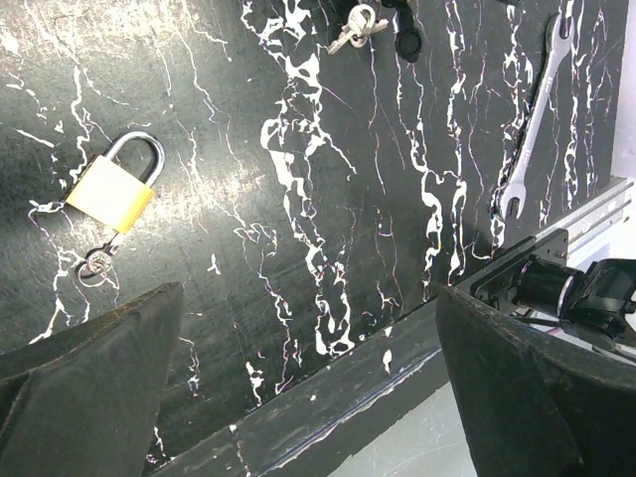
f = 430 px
The spot at (386, 139): how much farther than the key at (96, 264)?
(A) 10.8 centimeters (B) 5.4 centimeters (C) 2.7 centimeters (D) 1.4 centimeters
A
Find which of the silver wrench at (533, 118) and the brass padlock at (114, 188) lies farther from the camera.
(A) the brass padlock (B) the silver wrench
B
Say the depth of the spot at (141, 96).
(A) 13.1 centimeters (B) 7.0 centimeters (C) 24.3 centimeters (D) 45.2 centimeters
C
the depth at the spot at (547, 391)?
(A) 7.9 centimeters (B) 13.6 centimeters
A
What is the distance between the camera and the spot at (309, 220)?
(A) 58.7 centimeters (B) 33.3 centimeters
B
Looking at this photo, what's the depth of the spot at (448, 60)?
(A) 119.0 centimeters (B) 55.4 centimeters (C) 37.8 centimeters (D) 81.2 centimeters
C
Along the viewing direction, how far away is the spot at (499, 46)?
(A) 26.6 centimeters (B) 41.3 centimeters
B
how far away is the spot at (4, 440) from the camera in this shot
(A) 6.3 centimeters (B) 10.4 centimeters
A
